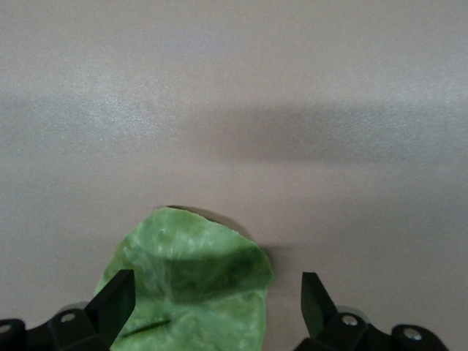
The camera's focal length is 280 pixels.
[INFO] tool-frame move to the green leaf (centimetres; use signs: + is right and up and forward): [-0.9, 0.4, 0.3]
